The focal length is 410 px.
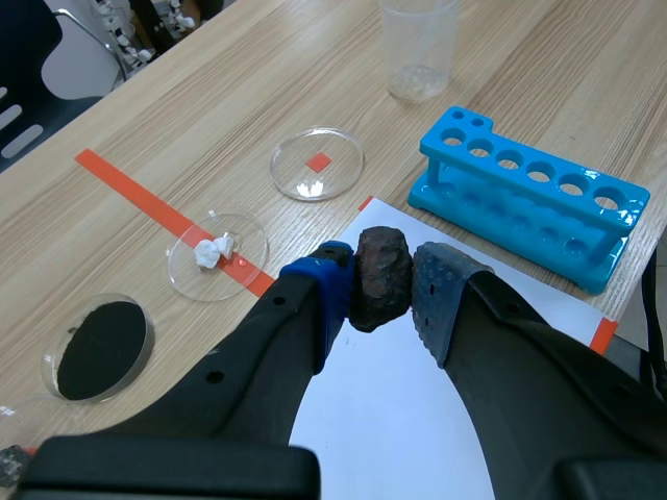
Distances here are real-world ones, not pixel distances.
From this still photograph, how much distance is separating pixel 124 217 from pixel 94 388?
0.560 ft

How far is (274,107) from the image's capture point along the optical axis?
0.459 metres

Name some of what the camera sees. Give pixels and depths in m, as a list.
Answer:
- dark brown rock (381,268): 0.144 m
- black filings (99,348): 0.326 m

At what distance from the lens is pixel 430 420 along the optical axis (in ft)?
0.888

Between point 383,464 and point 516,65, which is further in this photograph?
point 516,65

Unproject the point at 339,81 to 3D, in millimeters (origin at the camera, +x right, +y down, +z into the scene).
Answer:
(2, -202, 469)

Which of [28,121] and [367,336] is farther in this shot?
[28,121]

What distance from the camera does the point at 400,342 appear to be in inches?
11.85

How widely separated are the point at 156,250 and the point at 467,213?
27.7cm

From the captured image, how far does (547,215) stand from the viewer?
322 millimetres

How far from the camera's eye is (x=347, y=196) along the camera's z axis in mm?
379

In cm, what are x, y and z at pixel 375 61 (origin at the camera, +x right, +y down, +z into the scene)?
(4.5, -23.1, 48.0)

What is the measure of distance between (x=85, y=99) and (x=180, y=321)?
3.129ft

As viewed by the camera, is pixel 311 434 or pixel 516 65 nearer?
pixel 311 434

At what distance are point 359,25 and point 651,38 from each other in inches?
12.90

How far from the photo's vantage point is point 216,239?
37.2 centimetres

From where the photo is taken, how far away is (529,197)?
0.274 meters

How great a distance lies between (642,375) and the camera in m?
0.479
